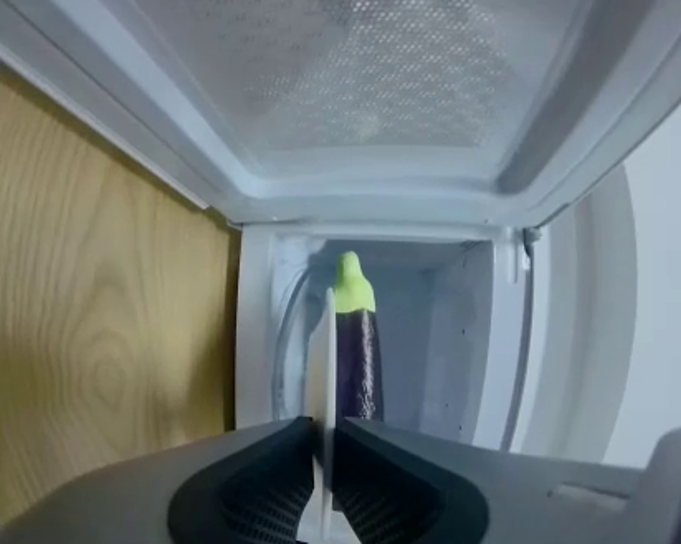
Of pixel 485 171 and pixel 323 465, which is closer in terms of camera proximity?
pixel 323 465

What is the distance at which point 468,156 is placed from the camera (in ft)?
0.376

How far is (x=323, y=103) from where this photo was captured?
0.097 metres

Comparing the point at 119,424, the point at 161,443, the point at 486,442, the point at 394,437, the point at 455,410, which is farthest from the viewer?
the point at 455,410

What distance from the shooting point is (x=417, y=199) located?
0.145 metres

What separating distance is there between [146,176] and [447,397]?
40.8 centimetres

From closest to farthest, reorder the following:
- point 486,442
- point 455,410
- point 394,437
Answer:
point 394,437, point 486,442, point 455,410

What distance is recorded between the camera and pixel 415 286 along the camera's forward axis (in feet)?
1.369

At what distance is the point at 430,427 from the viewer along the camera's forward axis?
1.096 feet

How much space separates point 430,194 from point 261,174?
0.332ft

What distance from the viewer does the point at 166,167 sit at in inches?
4.81

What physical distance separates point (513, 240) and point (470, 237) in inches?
1.35

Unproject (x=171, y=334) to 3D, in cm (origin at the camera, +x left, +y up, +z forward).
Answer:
(11.9, -4.3, 15.0)

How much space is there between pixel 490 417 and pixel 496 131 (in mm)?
189

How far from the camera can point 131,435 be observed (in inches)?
4.17

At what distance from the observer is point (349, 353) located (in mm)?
131

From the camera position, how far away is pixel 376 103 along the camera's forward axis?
0.311 ft

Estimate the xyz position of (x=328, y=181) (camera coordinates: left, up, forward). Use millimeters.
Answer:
(7, 55, 147)

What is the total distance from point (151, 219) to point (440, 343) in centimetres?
39.1

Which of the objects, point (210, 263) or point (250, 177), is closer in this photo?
point (250, 177)

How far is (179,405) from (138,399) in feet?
0.132

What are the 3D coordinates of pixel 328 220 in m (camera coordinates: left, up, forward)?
(0.009, 0.039, 0.190)

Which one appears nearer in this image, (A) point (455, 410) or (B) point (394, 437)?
(B) point (394, 437)
